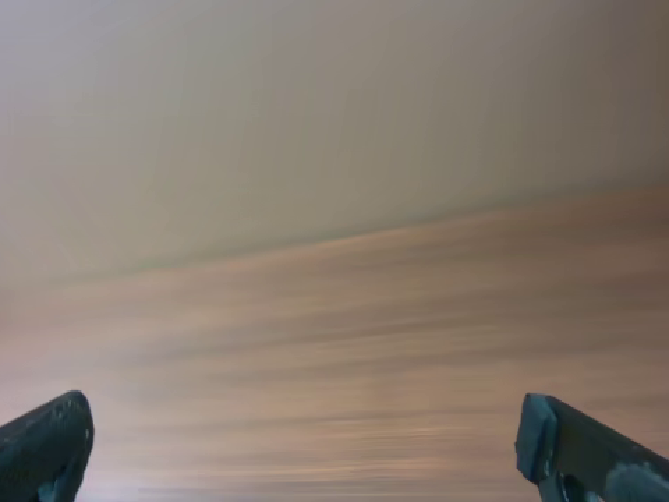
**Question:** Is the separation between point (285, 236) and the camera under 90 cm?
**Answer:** yes

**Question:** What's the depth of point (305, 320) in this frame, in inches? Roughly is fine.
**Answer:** Estimated at 19 in.

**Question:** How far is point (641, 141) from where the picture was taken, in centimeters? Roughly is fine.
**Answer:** 57 cm from the camera.

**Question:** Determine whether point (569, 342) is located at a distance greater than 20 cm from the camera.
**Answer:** yes

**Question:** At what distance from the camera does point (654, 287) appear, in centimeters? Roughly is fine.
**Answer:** 39 cm from the camera.

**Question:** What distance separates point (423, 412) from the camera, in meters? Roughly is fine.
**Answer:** Depth: 0.33 m.

